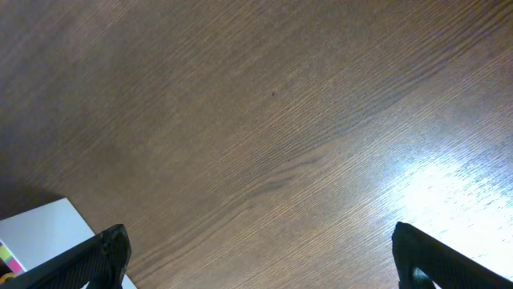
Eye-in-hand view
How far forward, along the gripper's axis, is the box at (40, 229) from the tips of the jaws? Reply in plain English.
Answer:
Close to 0.143 metres.
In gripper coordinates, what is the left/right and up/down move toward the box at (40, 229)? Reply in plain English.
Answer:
It's 0.234 metres left and 0.130 metres down.
